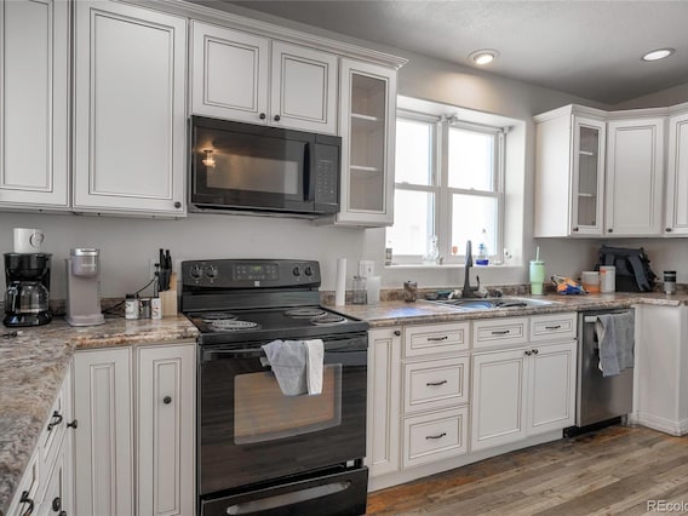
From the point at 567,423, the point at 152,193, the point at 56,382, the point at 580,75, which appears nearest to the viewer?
the point at 56,382

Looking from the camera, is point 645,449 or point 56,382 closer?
point 56,382

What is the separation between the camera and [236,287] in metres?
2.33

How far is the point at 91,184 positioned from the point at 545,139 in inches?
128

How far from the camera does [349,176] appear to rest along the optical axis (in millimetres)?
2436

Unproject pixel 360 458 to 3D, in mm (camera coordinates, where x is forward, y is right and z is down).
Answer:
(2064, 76, 941)

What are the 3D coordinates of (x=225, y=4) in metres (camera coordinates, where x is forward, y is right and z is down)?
(2.48, -0.67, -1.44)

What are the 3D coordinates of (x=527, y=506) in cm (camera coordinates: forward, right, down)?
(213, 88, 120)

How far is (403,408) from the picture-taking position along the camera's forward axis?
2.24m

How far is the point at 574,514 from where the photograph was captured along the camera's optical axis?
208cm

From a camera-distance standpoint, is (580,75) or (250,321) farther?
(580,75)

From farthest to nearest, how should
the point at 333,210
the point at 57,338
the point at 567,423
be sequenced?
1. the point at 567,423
2. the point at 333,210
3. the point at 57,338

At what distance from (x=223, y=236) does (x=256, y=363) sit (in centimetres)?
90

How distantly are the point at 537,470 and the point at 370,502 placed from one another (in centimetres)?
102

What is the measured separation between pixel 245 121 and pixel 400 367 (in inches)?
56.7

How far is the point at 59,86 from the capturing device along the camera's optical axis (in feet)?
5.86

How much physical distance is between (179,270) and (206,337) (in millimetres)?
722

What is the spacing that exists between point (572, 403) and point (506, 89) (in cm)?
236

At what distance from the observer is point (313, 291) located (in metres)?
2.57

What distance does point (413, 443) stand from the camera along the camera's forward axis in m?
2.27

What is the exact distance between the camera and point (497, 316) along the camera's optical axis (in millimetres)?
2518

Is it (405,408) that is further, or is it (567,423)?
(567,423)

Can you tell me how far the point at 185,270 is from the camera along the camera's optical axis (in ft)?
7.26
